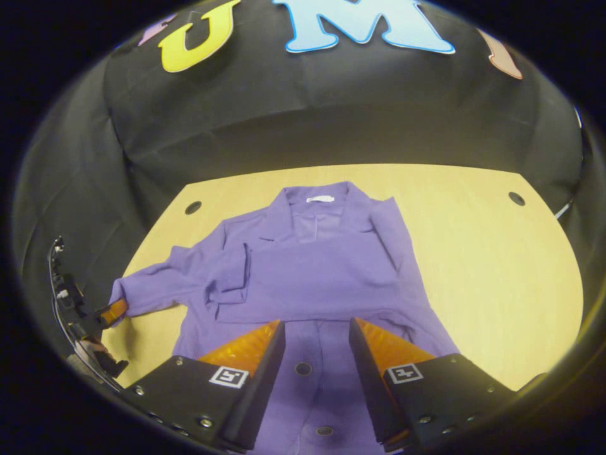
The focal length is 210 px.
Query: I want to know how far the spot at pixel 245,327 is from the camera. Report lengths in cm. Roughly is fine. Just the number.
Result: 23
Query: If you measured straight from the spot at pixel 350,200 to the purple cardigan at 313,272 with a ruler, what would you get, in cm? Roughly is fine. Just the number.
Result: 16
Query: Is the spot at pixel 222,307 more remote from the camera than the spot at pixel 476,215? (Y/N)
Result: N.
